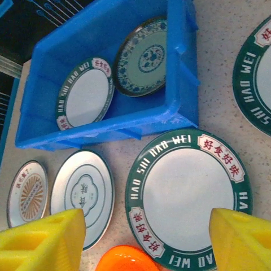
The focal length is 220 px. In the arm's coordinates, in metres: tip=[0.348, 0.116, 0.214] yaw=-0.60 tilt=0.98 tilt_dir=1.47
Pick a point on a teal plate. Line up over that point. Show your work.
Teal plate: at (143, 56)
Going straight down, the gripper lands at: (251, 218)
Error right in the image ≈ -0.130 m
Error up in the image ≈ 0.272 m
Image right, in the arm's axes = (cos(yaw), sin(yaw)) = (cos(-0.60), sin(-0.60)) = (0.825, -0.565)
Image up, in the arm's axes = (-sin(yaw), cos(yaw)) = (0.565, 0.825)
Move = error right × image right + error up × image up = -0.130 × (0.825, -0.565) + 0.272 × (0.565, 0.825) = (0.046, 0.298) m
Goal = tip + move = (0.348, 0.116) + (0.046, 0.298) = (0.394, 0.414) m
Distance to move = √(0.046² + 0.298²) = 0.302 m
Lined up before the move (within 0.02 m)? 0.302 ≥ 0.02, so no
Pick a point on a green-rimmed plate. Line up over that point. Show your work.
Green-rimmed plate: at (84, 93)
Going straight down, the gripper lands at: (251, 218)
Error right in the image ≈ -0.292 m
Error up in the image ≈ 0.259 m
Image right, in the arm's axes = (cos(yaw), sin(yaw)) = (cos(-0.60), sin(-0.60)) = (0.825, -0.565)
Image up, in the arm's axes = (-sin(yaw), cos(yaw)) = (0.565, 0.825)
Move = error right × image right + error up × image up = -0.292 × (0.825, -0.565) + 0.259 × (0.565, 0.825) = (-0.095, 0.379) m
Goal = tip + move = (0.348, 0.116) + (-0.095, 0.379) = (0.253, 0.495) m
Distance to move = √((-0.095)² + 0.379²) = 0.391 m
Lined up before the move (within 0.02 m)? 0.391 ≥ 0.02, so no
